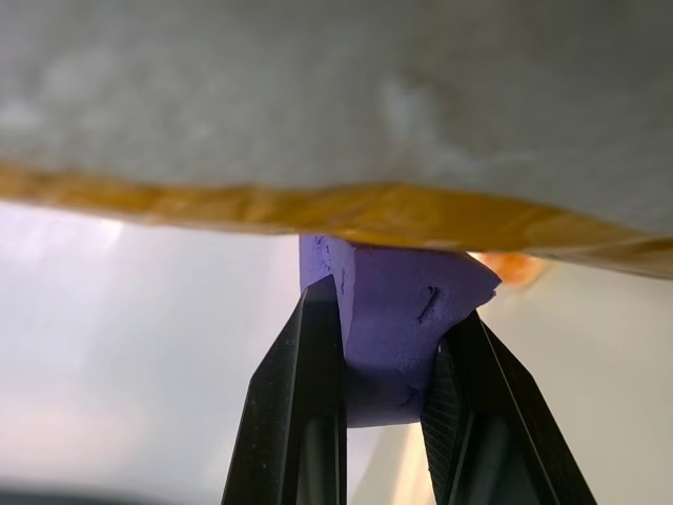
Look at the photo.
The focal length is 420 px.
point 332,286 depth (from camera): 7.9 cm
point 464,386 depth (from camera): 6.4 cm
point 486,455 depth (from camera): 6.4 cm
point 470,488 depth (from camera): 6.6 cm
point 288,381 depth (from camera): 6.4 cm
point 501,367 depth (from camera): 6.7 cm
